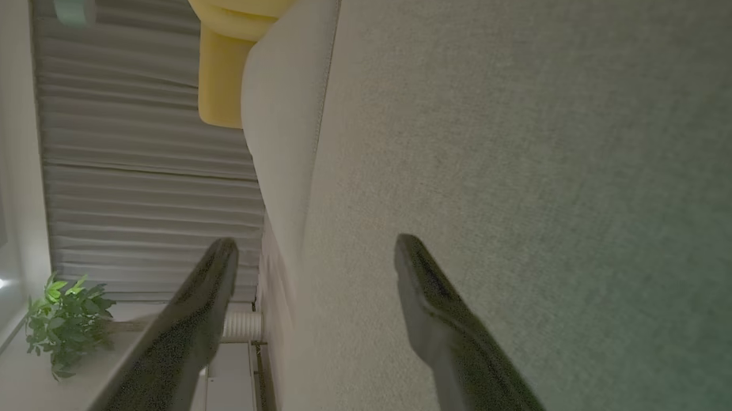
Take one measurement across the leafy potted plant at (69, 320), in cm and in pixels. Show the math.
Actual size ≈ 77.9 cm
Opposite edges: (37, 354), (103, 287)
Apparent size = √((103 - 37)² + (354 - 287)²) = 94 px
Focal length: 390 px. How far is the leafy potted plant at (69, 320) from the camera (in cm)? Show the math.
Distance = focal length × actual size / apparent size = 390 × 77.9 / 94 = 323.2 cm
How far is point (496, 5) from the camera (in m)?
0.151
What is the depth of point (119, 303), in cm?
410.8
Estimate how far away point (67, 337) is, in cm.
318.2
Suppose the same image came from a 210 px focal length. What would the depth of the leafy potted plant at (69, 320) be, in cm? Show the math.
Distance = focal length × actual size / apparent size = 210 × 77.9 / 94 = 174.0 cm
